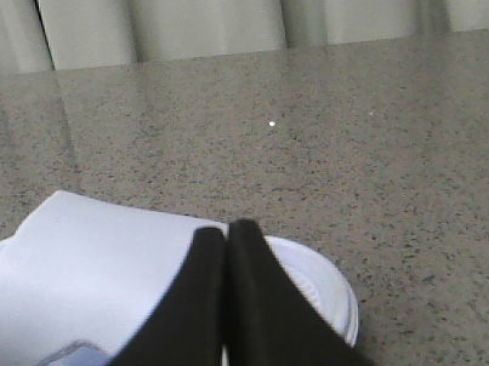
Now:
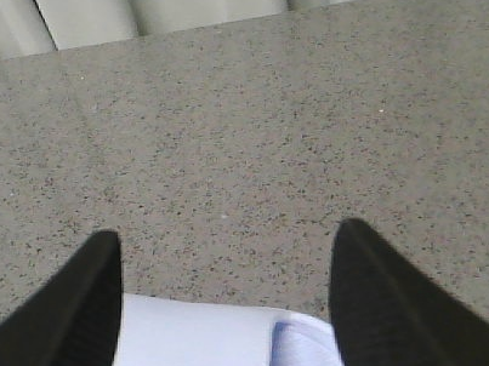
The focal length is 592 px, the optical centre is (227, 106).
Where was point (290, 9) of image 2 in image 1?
[289, 46]
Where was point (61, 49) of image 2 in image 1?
[58, 69]
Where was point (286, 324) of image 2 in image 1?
hidden
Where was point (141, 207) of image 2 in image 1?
[111, 177]
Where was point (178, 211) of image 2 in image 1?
[150, 181]
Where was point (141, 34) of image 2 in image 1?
[139, 60]
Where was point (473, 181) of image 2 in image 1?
[463, 164]
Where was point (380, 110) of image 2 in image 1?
[370, 114]
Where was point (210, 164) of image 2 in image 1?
[190, 148]
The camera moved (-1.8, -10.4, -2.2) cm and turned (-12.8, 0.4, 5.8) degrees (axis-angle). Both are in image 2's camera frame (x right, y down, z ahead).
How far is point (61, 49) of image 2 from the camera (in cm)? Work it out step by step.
Match in image 1: (58, 69)
Lens distortion: small
With the camera's turn undone = (58, 69) rotated by (12.8, -0.4, -5.8) degrees = (37, -49)
Parallax in y = -49 − 49 = -98 px
Pixels from centre = -49 − 106 = -155 px
Depth = (focal length × move down − pixels from centre × move ahead) / parallax = (592 × (-10.4) − (-155) × (-2.2)) / (-98) = (-6156.8 − 341) / (-98) = -6497.8 / (-98) = 66.3 cm
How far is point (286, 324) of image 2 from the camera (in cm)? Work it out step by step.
Match in image 1: hidden, so can't triangulate
Depth ≈ 28.4 cm
